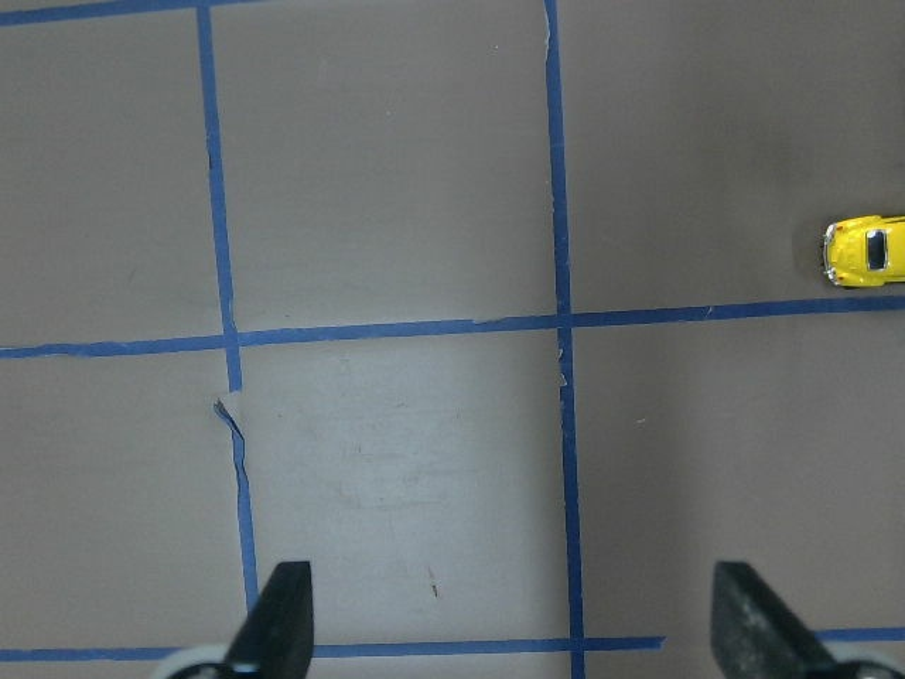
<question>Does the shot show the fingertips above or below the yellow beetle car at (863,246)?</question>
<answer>Below.</answer>
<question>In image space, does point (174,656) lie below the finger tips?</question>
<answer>Yes.</answer>
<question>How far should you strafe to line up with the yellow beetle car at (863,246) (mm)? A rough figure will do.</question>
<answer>252 millimeters to the right.</answer>
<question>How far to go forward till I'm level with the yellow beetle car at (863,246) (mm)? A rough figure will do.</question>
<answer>275 millimeters.</answer>
